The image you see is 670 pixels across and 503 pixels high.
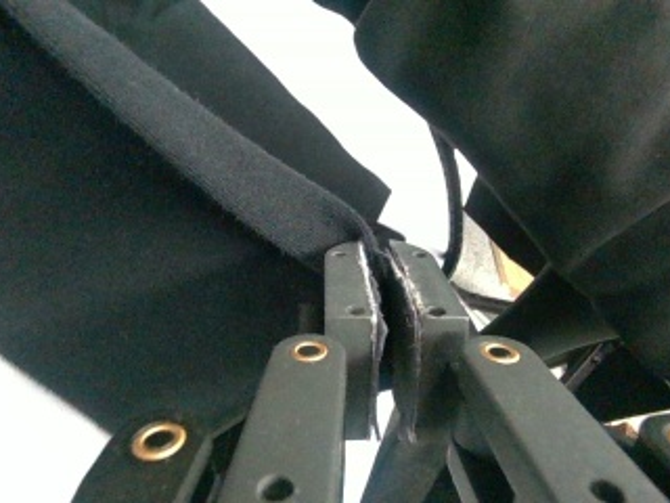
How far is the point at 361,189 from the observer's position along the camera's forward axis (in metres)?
0.329

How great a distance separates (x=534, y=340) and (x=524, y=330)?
0.58 inches

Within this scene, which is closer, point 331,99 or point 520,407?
point 520,407

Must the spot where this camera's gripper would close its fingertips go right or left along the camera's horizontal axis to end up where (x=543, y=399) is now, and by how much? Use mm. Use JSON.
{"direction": "right", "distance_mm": 18}

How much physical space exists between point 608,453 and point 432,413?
0.034 metres

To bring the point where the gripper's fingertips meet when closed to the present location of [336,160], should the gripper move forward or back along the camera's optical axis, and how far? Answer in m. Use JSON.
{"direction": "forward", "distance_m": 0.210}

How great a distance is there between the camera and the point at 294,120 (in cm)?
31.2

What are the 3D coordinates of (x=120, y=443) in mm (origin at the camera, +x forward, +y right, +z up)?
(54, -26, -23)

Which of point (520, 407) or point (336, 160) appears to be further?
point (336, 160)

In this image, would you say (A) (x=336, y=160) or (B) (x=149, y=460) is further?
(A) (x=336, y=160)

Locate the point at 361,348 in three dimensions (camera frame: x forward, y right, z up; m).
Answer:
(0.082, 0.005, -0.017)

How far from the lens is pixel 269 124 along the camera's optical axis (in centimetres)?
29.7

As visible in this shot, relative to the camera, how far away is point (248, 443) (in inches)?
2.12

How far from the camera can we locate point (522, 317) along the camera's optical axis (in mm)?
474

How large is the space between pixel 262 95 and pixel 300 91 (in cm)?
4.3

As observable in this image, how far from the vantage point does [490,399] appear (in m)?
0.062

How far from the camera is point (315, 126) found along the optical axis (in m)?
0.322

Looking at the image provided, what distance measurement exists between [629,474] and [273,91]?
0.301 meters

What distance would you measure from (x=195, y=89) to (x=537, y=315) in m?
0.381

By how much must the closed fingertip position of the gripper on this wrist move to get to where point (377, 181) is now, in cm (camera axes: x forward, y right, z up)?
(23.1, 2.3, 6.1)

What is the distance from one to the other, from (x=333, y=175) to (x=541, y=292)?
26.8 centimetres

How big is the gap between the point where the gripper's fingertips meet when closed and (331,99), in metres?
0.273

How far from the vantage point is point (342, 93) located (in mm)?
367

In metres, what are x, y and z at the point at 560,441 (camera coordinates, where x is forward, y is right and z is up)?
(0.053, 0.027, -0.022)

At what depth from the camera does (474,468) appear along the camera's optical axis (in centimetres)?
6.9
